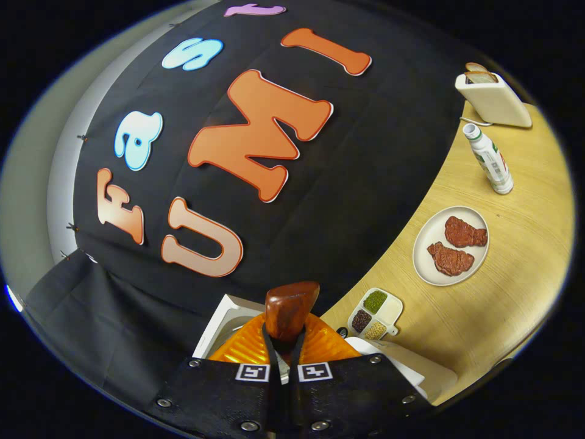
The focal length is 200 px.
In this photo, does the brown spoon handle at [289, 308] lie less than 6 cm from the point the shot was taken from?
no
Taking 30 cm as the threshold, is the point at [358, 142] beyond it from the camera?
yes
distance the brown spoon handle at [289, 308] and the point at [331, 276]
From the brown spoon handle at [289, 308] to the point at [331, 276] it is 66.6 cm.
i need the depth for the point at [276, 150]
The point at [276, 150] sits 51.4 cm from the camera.
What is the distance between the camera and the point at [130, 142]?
The point at [130, 142] is at a depth of 44.8 cm.
